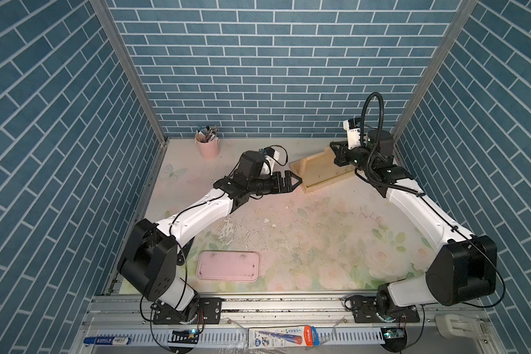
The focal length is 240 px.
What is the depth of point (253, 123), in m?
1.205
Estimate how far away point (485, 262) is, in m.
0.423
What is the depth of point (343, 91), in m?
1.058
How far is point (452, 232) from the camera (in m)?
0.457
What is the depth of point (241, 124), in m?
1.207
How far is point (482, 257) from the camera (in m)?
0.445
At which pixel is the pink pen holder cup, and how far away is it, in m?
(209, 150), 1.113 m
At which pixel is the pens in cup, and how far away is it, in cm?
(203, 135), 110.2 cm
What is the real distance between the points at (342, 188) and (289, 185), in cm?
43.5
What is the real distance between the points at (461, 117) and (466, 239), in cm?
58.2
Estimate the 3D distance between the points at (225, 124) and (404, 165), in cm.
90.6
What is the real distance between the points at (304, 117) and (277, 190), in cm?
56.0
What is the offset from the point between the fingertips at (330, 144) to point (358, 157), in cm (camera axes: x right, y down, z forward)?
5.1, 4.7, -12.5
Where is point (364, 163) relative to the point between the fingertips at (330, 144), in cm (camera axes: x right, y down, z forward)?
6.1, 6.5, -14.4
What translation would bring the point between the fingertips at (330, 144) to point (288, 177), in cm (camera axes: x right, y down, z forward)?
-15.3, 10.5, -11.8
